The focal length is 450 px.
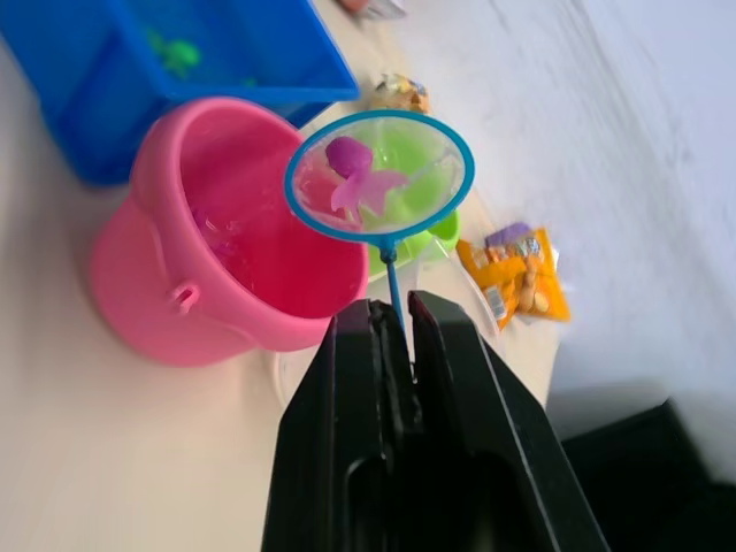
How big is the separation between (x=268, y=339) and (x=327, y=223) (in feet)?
0.177

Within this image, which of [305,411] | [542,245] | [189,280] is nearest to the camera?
[305,411]

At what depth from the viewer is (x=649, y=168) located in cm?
69.5

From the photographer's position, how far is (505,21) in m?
0.690

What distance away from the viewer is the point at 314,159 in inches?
7.65

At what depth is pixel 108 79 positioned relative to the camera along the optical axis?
0.680 ft

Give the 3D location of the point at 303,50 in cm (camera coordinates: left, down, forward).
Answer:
(5.3, -18.1, 36.4)

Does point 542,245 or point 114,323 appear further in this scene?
point 542,245

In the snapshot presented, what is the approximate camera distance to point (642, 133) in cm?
68.3

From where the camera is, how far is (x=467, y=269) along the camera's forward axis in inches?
21.89

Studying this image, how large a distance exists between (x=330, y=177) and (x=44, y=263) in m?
0.145

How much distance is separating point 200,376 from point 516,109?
2.196 ft

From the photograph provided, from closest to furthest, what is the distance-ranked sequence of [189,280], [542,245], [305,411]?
[305,411]
[189,280]
[542,245]

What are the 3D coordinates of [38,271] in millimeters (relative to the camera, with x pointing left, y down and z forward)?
(155, 0, 210)

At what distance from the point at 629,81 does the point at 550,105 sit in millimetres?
113

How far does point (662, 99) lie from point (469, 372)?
77.8 cm

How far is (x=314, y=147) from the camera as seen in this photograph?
7.72 inches

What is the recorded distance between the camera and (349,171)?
189mm

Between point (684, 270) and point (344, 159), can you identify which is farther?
point (684, 270)

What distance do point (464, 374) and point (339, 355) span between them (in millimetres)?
19

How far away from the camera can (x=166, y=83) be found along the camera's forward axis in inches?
7.72

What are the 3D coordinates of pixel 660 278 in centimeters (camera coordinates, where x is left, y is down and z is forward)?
(-49.1, 1.0, 74.8)

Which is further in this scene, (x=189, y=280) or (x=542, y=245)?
(x=542, y=245)
